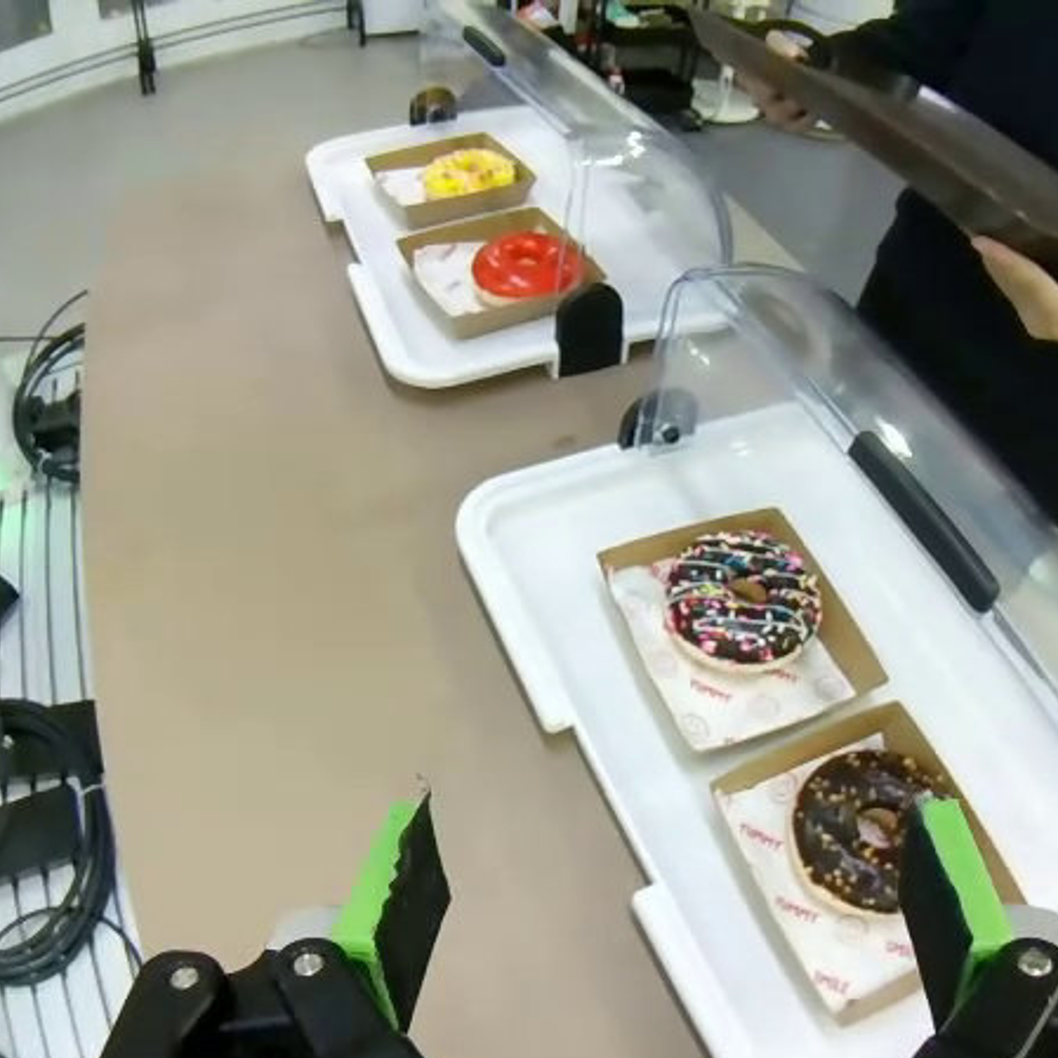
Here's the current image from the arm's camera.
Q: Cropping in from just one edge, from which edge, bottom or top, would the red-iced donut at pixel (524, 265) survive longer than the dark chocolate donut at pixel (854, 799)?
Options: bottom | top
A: bottom
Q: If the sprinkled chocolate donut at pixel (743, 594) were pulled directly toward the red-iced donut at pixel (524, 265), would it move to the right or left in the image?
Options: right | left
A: left
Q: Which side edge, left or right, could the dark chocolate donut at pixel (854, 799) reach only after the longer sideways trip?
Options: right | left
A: left
